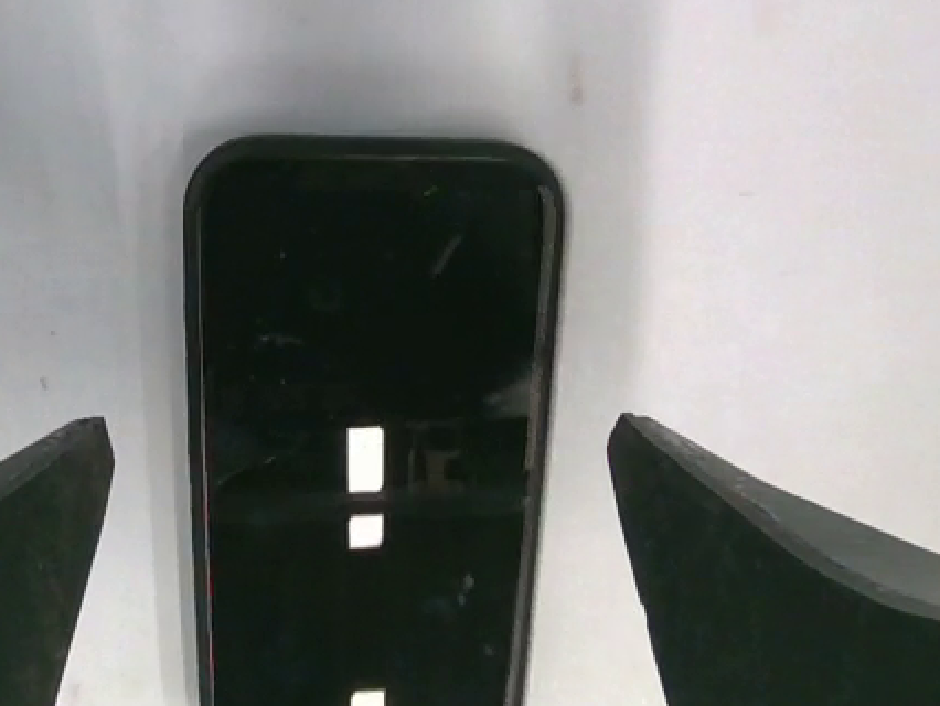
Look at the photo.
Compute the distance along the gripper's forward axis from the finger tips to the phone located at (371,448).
About 1.4 cm along the axis.
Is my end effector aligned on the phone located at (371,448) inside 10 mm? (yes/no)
No.
